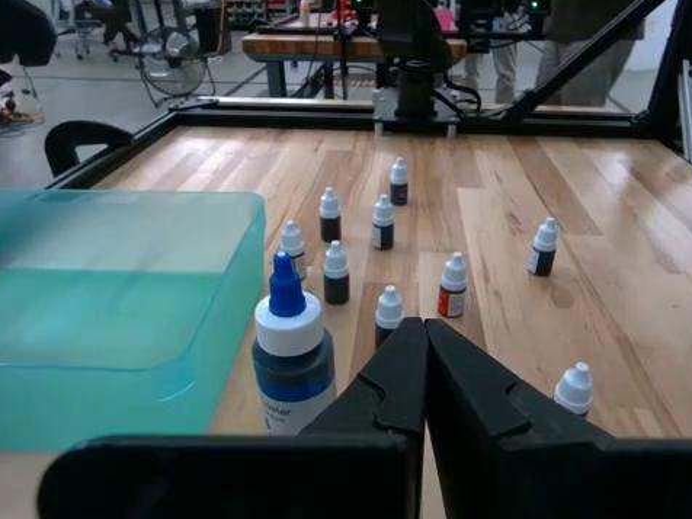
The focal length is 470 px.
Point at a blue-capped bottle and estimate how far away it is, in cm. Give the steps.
Location: (291, 351)
Endpoints: (255, 344), (332, 341)
Apparent size = sqrt((332 - 255)**2 + (344 - 341)**2) = 77 px
Physical size ~ 3.1 cm
Distance = focal length * physical size / apparent size = 470 * 3.1 / 77 = 18.9 cm
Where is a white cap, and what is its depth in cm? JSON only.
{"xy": [576, 385], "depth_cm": 23.4}
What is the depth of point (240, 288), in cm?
30.7
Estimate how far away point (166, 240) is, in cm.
37.4
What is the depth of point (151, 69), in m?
3.624
